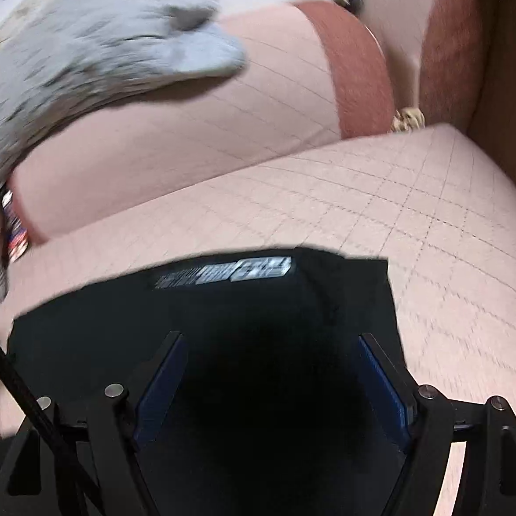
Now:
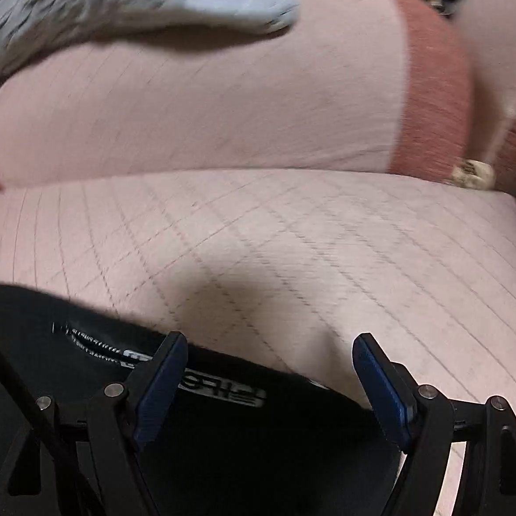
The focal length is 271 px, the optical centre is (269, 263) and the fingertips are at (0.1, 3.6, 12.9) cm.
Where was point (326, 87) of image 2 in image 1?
[280, 96]
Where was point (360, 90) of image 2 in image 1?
[302, 90]
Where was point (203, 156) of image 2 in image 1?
[216, 166]
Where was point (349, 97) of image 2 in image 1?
[297, 98]
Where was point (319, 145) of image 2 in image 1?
[289, 136]
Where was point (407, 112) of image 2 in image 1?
[339, 95]
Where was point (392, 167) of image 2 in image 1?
[344, 135]
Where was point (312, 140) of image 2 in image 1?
[284, 134]
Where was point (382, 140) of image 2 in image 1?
[330, 120]
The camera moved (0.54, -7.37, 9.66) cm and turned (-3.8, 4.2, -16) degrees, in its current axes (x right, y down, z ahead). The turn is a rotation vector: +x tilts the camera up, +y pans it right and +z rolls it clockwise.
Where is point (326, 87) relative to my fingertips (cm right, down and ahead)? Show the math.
Match in image 1: (280, 96)
Lens distortion: too large to triangulate
Estimated depth ≈ 19.6 cm
Right of the camera ≈ 4.9 cm
Down from the camera ≈ -15.3 cm
Offset = (right, down, depth) − fingertips = (4.9, -15.3, 19.6) − (0.1, 3.6, 12.9) = (4.8, -18.9, 6.7) cm
Would closing now pinch that exact spot? no
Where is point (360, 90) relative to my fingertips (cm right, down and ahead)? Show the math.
Match in image 1: (302, 90)
Lens distortion: too large to triangulate
Estimated depth ≈ 19.3 cm
Right of the camera ≈ 7.9 cm
Down from the camera ≈ -15.2 cm
Offset = (right, down, depth) − fingertips = (7.9, -15.2, 19.3) − (0.1, 3.6, 12.9) = (7.8, -18.8, 6.4) cm
Would closing now pinch that exact spot? no
